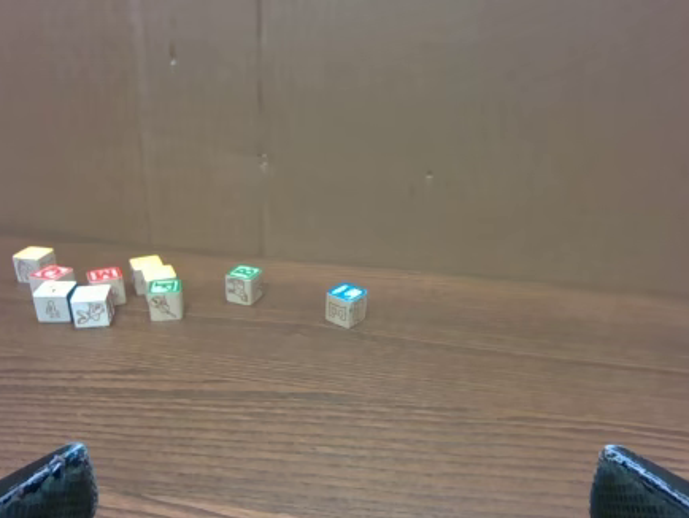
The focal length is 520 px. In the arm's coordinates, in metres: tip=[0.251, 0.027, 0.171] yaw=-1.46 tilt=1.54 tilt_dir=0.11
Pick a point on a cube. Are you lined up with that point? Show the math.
Cube: at (346, 296)
Going straight down, the gripper lands: below the image
Offset right in the image: about 0.012 m
Offset up in the image: about 0.367 m
Image right, in the arm's axes = (cos(yaw), sin(yaw)) = (cos(-1.46), sin(-1.46)) = (0.111, -0.994)
Image up, in the arm's axes = (-sin(yaw), cos(yaw)) = (0.994, 0.111)
Move = offset right * image right + offset up * image up = 0.012 * (0.111, -0.994) + 0.367 * (0.994, 0.111) = (0.366, 0.029) m
Target = tip + move = (0.251, 0.027) + (0.366, 0.029) = (0.617, 0.056) m
Distance to move = sqrt(0.366^2 + 0.029^2) = 0.367 m
Lined up (within 0.02 m)? 0.367 >= 0.02, so no
